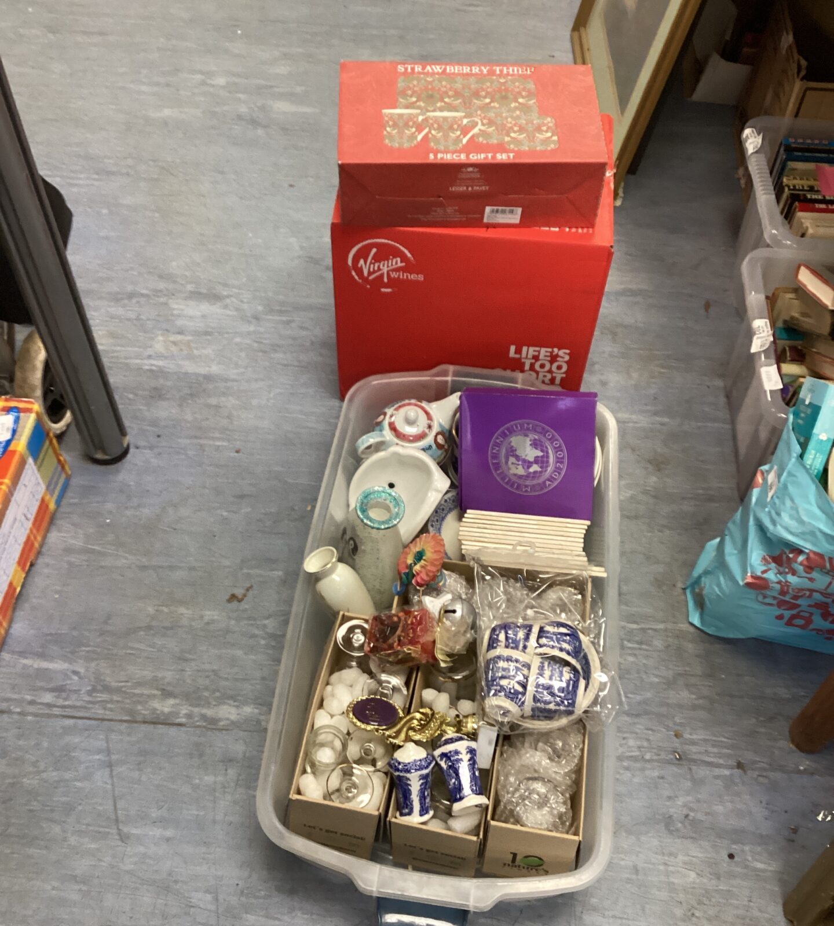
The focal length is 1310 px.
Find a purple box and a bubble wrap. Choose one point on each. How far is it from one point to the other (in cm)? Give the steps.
Purple box: pixel (528, 452), depth ≈ 170.5 cm
Bubble wrap: pixel (540, 778), depth ≈ 146.5 cm
Gap in the image plane ≈ 36.7 cm
Depth gap = 170.5 − 146.5 = 24.0 cm
Total distance = √(gap in the image plane² + depth gap²) = √(36.7² + 24.0²) = 43.9 cm
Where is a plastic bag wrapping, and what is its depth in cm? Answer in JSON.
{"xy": [541, 650], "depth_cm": 148.0}
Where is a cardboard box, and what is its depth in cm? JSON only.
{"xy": [470, 296], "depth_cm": 173.9}
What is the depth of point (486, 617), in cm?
155.4
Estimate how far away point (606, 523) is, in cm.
169.0
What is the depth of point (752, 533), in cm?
159.8
